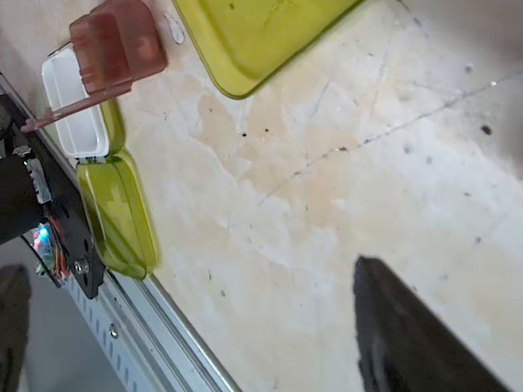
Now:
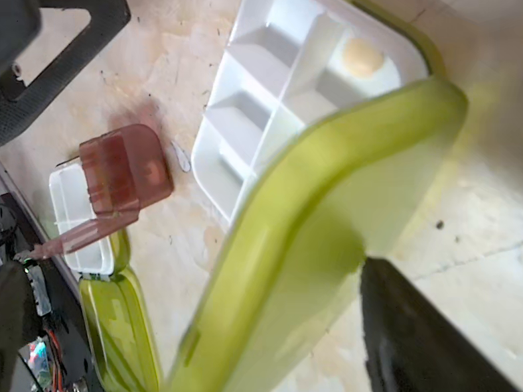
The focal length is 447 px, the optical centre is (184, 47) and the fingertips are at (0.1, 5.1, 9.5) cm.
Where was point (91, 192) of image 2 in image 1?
[83, 74]
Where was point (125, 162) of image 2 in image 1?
[116, 38]
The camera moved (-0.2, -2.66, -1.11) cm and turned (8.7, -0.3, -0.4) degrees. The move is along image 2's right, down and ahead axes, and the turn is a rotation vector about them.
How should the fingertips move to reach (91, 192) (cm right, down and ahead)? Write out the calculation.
Same point in image 1: (83, 74)
Lens distortion: small, but non-square pixels can throw off triangulation
Estimated depth ≈ 25.2 cm
Right of the camera ≈ -5.3 cm
Down from the camera ≈ 7.6 cm
Offset = (right, down, depth) - fingertips = (-5.3, 7.6, 25.2) - (0.1, 5.1, 9.5) = (-5.4, 2.5, 15.7) cm
Between the fingers? no
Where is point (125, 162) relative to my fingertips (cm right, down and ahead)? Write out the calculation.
Same point in image 1: (116, 38)
Lens distortion: small, but non-square pixels can throw off triangulation
Estimated depth ≈ 22.2 cm
Right of the camera ≈ -3.0 cm
Down from the camera ≈ 5.3 cm
Offset = (right, down, depth) - fingertips = (-3.0, 5.3, 22.2) - (0.1, 5.1, 9.5) = (-3.1, 0.2, 12.7) cm
Between the fingers? no
